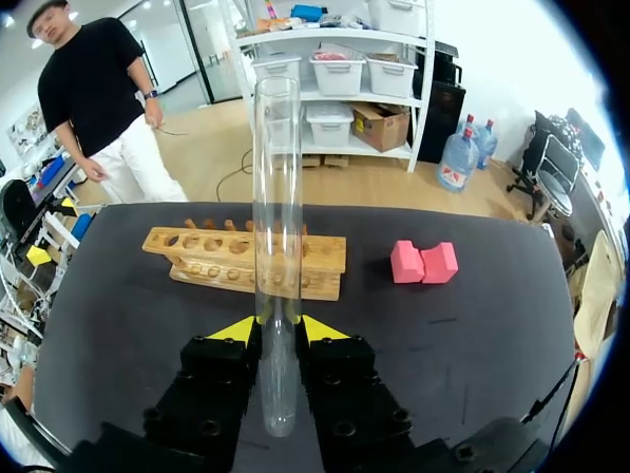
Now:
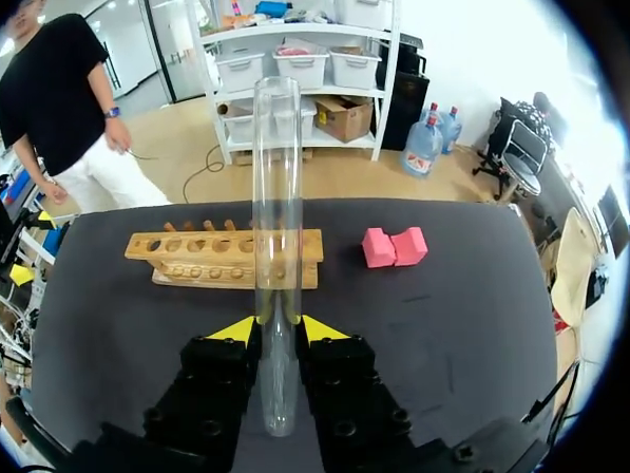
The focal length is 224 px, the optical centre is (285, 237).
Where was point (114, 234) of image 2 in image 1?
[136, 227]
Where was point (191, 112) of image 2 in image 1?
[228, 113]
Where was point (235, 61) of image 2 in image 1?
[272, 64]
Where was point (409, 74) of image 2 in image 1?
[446, 84]
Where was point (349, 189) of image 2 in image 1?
[384, 200]
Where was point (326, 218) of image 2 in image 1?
[356, 226]
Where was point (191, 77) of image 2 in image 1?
[229, 79]
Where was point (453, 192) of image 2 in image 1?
[487, 209]
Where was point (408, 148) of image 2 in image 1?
[444, 160]
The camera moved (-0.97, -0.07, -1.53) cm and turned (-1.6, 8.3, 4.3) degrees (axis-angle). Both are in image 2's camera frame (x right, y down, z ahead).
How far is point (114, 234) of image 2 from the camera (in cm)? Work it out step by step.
Match in image 1: (136, 227)
Lens distortion: too large to triangulate
Depth ≈ 35.4 cm
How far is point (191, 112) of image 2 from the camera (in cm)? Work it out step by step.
Match in image 1: (228, 113)
Lens distortion: too large to triangulate
Depth ≈ 238.1 cm
